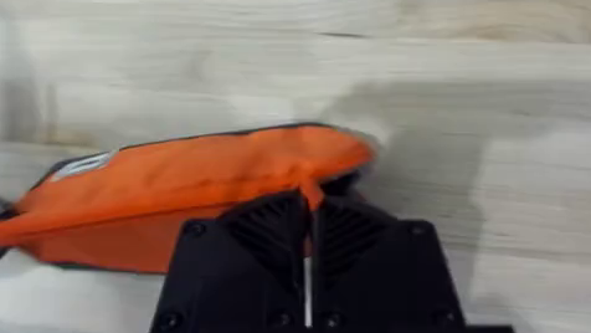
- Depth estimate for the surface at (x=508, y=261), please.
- 29.2 centimetres from the camera.
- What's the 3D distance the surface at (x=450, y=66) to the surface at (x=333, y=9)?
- They're about 8.6 centimetres apart.
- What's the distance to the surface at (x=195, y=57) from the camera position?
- 32.1 centimetres.
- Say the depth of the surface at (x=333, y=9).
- 30.4 centimetres from the camera.
